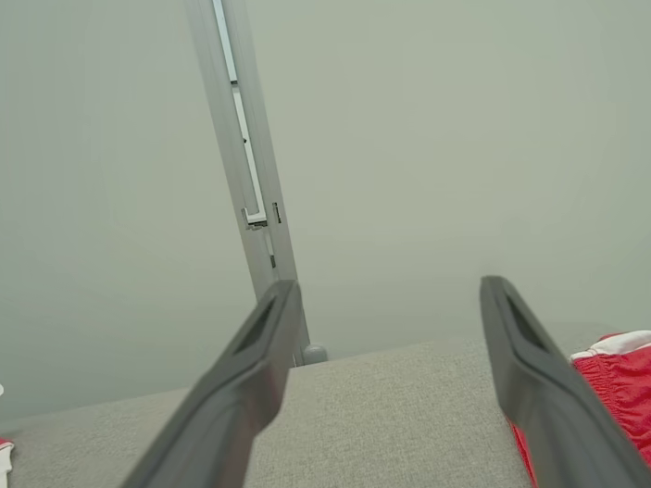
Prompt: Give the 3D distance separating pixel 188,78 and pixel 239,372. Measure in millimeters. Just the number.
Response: 688

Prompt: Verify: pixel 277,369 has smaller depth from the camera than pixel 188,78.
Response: Yes.

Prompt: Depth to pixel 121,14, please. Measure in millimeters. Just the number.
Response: 667

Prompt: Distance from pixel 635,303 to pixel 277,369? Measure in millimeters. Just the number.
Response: 940

